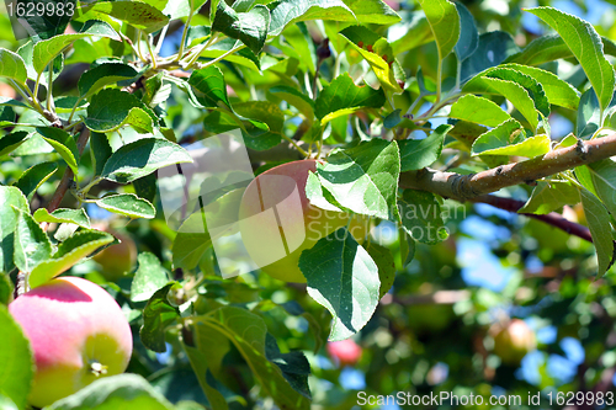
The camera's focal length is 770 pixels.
Input: How wide is the ripe apple located at column 72, row 336, for grasping purposes? (Unit: centimetres) No need to be exact. Leave out the unit.
Output: 6
Input: How far does the shaded leaf located at column 341, row 281 lie from the point of view of this shot? (Unit: centimetres) No need to be exact. Leave out the unit.
Output: 45
Input: Width of the shaded leaf located at column 341, row 281 please. (Unit: centimetres) No need to be exact. Leave out the unit.
Output: 4
Input: Measure the straight-line distance from the ripe apple located at column 72, row 336 to the shaded leaf located at column 341, row 281. (Unit: centimetres) No need to be exact. Leave out the unit.
Output: 16
